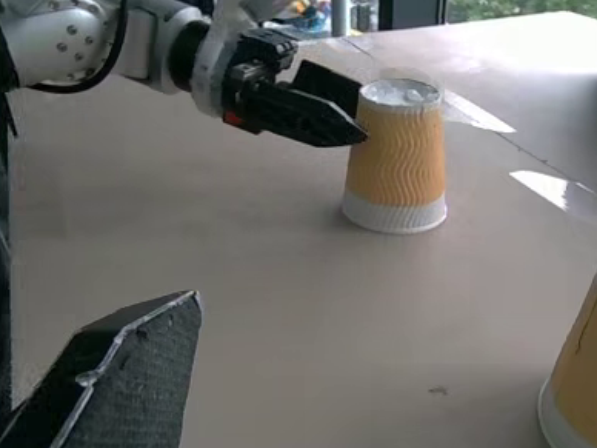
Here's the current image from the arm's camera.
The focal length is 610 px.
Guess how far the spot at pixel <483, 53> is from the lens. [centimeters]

74

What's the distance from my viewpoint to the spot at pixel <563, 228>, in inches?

16

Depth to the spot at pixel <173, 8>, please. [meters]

0.41

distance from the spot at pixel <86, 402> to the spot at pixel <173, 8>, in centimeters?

39

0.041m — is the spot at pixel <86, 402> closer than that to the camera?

no

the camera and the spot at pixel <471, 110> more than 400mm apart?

yes

